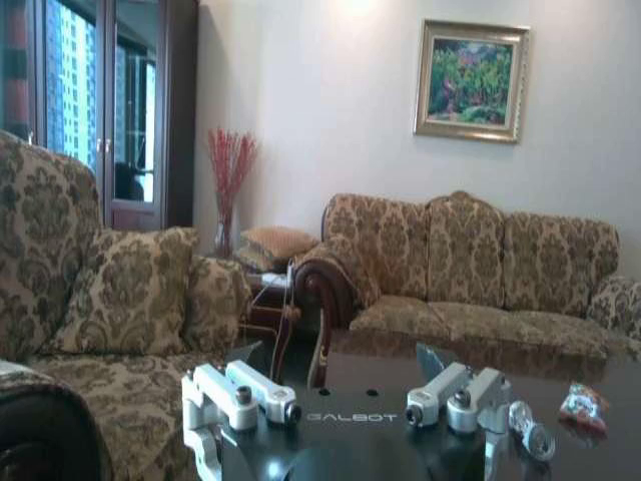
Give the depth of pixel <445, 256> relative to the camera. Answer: 92.3 in
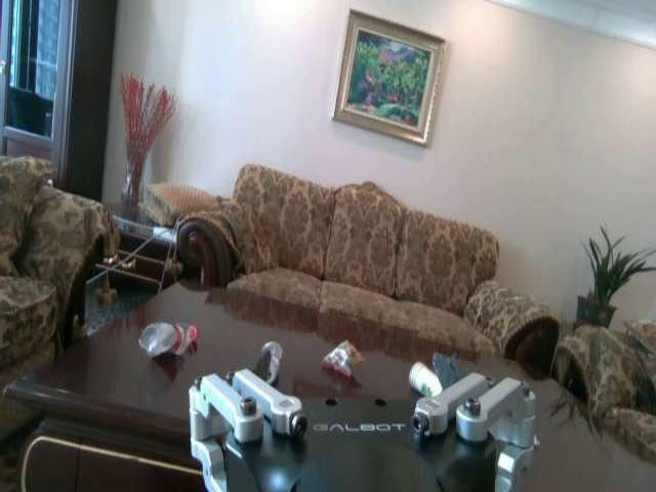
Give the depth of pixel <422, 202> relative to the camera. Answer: 111.8 in
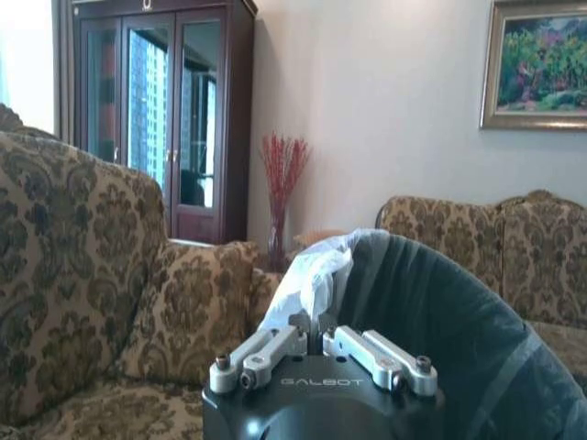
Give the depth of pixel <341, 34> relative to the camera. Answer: 95.3 in
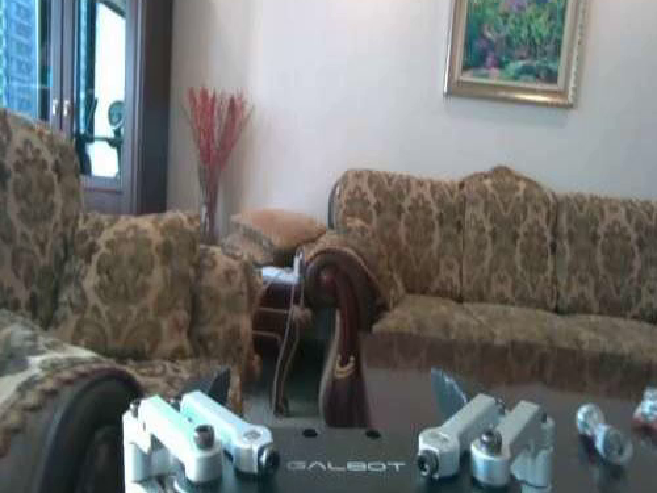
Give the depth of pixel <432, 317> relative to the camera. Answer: 79.8 in
